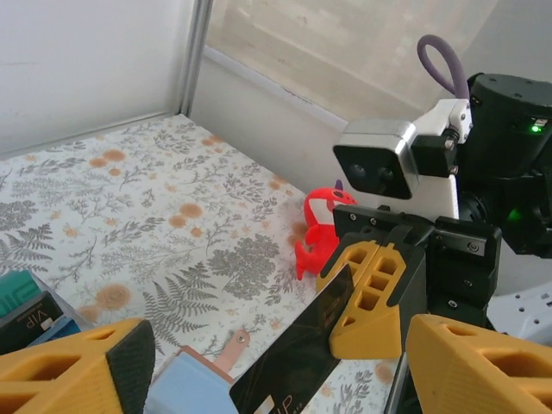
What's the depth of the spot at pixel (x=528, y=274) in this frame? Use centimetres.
69.1cm
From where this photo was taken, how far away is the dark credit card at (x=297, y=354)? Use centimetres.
15.8cm
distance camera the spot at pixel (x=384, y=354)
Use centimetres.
17.4cm
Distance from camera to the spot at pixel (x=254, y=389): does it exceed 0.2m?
No
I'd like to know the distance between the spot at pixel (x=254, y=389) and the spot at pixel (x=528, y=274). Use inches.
30.3in
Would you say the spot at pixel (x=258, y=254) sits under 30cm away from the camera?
No
